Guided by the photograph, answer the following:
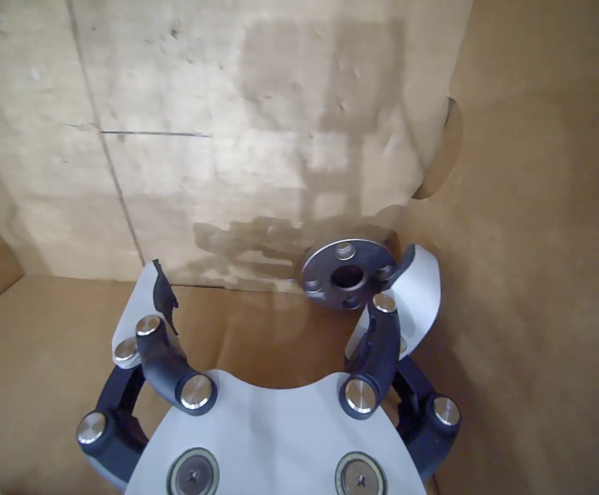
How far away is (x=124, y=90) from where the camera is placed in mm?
106

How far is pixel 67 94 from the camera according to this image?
106mm

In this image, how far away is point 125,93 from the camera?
10.7 centimetres

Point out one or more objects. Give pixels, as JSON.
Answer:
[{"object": "round metal disc", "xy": [346, 278]}]

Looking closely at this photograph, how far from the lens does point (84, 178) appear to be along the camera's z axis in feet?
0.43

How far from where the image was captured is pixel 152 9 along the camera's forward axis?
0.09 m

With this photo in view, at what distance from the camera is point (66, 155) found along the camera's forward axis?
0.405 feet

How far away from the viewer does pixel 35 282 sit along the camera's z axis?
6.65 inches

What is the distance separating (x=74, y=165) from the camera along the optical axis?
127 mm
